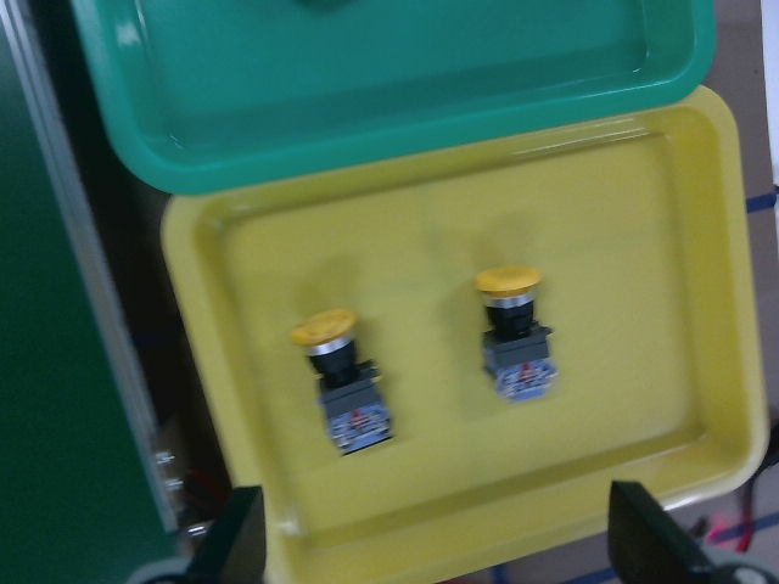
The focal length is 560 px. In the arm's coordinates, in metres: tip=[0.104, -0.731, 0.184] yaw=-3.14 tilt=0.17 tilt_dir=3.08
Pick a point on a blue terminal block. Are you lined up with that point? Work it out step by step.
Blue terminal block: at (358, 419)
Where the gripper would land: (367, 368)
Offset right in the picture: about -0.006 m
Offset up in the picture: about -0.027 m
Picture right, in the arm's axes = (cos(yaw), sin(yaw)) = (cos(-3.14), sin(-3.14)) = (-1.000, -0.002)
Picture up, in the arm's axes = (-sin(yaw), cos(yaw)) = (0.002, -1.000)
Move = offset right * picture right + offset up * picture up = -0.006 * (-1.000, -0.002) + (-0.027) * (0.002, -1.000) = (0.006, 0.027) m
Goal = tip + move = (0.104, -0.731) + (0.006, 0.027) = (0.110, -0.704) m
Distance to move = sqrt(0.006^2 + 0.027^2) = 0.028 m
Lined up (within 0.02 m)? 0.028 >= 0.02, so no
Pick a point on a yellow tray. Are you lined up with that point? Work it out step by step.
Yellow tray: at (623, 206)
Where the gripper would land: (367, 368)
Offset right in the picture: about 0.161 m
Offset up in the picture: about 0.090 m
Picture right, in the arm's axes = (cos(yaw), sin(yaw)) = (cos(-3.14), sin(-3.14)) = (-1.000, -0.002)
Picture up, in the arm's axes = (-sin(yaw), cos(yaw)) = (0.002, -1.000)
Move = offset right * picture right + offset up * picture up = 0.161 * (-1.000, -0.002) + 0.090 * (0.002, -1.000) = (-0.161, -0.090) m
Goal = tip + move = (0.104, -0.731) + (-0.161, -0.090) = (-0.057, -0.821) m
Distance to move = sqrt((-0.161)^2 + (-0.090)^2) = 0.184 m
Lined up (within 0.02 m)? 0.184 >= 0.02, so no
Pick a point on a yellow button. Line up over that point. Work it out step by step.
Yellow button: at (329, 325)
Where the gripper would land: (367, 368)
Offset right in the picture: about -0.021 m
Offset up in the picture: about 0.027 m
Picture right, in the arm's axes = (cos(yaw), sin(yaw)) = (cos(-3.14), sin(-3.14)) = (-1.000, -0.002)
Picture up, in the arm's axes = (-sin(yaw), cos(yaw)) = (0.002, -1.000)
Move = offset right * picture right + offset up * picture up = -0.021 * (-1.000, -0.002) + 0.027 * (0.002, -1.000) = (0.021, -0.027) m
Goal = tip + move = (0.104, -0.731) + (0.021, -0.027) = (0.125, -0.758) m
Distance to move = sqrt(0.021^2 + (-0.027)^2) = 0.034 m
Lined up before the move (within 0.02 m)? 0.034 >= 0.02, so no
